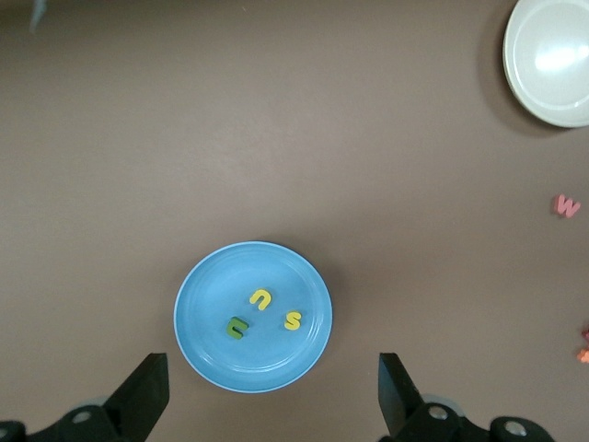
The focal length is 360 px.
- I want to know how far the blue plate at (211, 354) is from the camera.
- 46.2 cm
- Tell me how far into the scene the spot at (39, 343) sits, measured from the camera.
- 44.7 cm
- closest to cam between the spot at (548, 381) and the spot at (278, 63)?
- the spot at (278, 63)
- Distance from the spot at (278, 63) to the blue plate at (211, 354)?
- 38.0 cm
